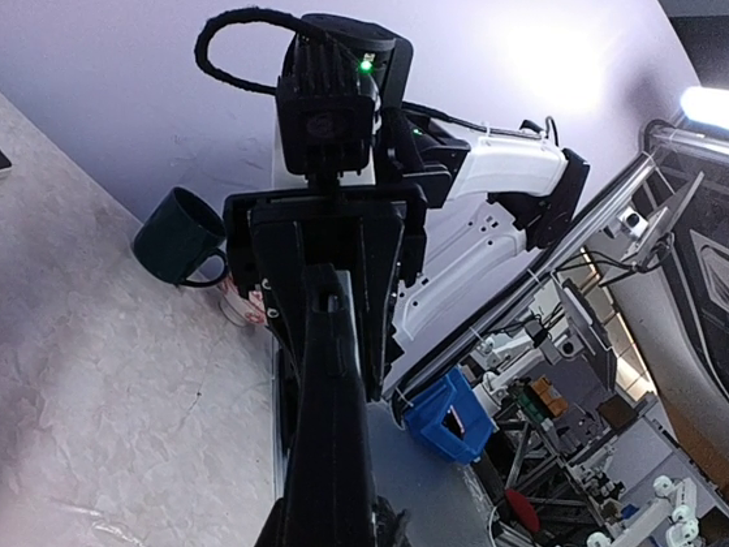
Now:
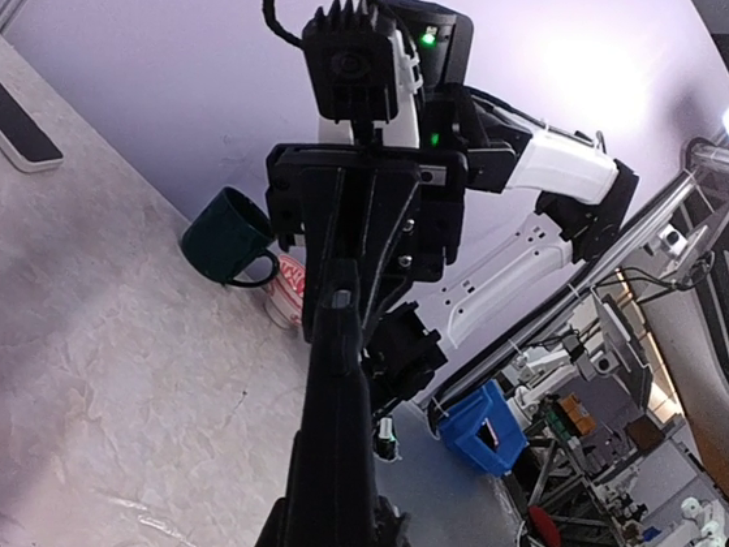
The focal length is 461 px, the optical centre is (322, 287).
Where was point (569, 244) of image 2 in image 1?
[523, 232]
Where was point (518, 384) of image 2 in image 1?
[487, 370]
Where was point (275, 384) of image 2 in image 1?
[231, 383]
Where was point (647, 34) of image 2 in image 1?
[602, 18]
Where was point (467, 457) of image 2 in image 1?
[434, 446]
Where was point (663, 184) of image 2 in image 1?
[621, 167]
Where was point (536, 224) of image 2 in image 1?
[489, 213]
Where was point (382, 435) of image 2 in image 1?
hidden
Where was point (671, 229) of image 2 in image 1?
[630, 212]
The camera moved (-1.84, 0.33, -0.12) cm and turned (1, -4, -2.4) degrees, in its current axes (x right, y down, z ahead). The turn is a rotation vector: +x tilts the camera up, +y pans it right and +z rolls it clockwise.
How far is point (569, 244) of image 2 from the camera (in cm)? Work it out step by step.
Match in image 1: (523, 232)
Lens distortion: too large to triangulate
Depth by eye ~ 49.5 cm
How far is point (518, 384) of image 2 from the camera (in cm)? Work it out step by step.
Match in image 1: (487, 370)
Lens distortion: too large to triangulate
Depth by eye ~ 131.0 cm
